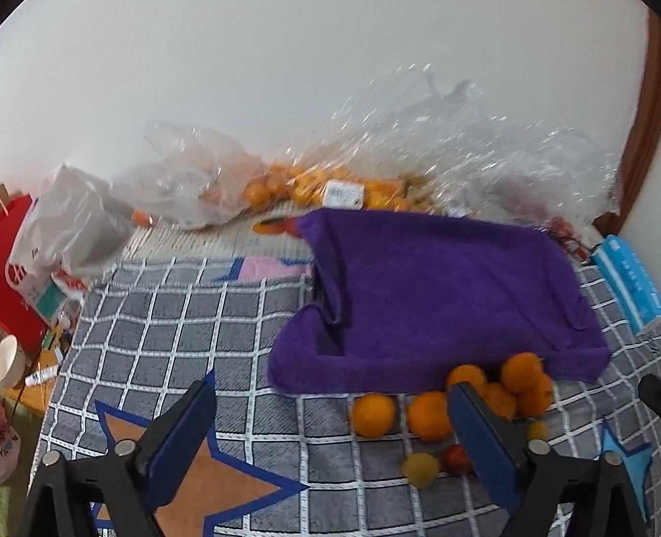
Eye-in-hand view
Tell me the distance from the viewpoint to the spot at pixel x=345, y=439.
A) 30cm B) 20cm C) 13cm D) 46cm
B)
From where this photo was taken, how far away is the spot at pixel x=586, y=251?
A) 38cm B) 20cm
A)
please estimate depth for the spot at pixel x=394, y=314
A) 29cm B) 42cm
A)
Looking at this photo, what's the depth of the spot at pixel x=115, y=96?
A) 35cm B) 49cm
A)
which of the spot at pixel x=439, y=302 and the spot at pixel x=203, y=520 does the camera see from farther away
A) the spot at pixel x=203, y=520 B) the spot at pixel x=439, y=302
B)
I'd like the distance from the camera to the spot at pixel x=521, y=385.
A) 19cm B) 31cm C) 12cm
A)
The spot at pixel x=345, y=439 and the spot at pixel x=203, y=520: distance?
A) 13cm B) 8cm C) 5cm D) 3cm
A)
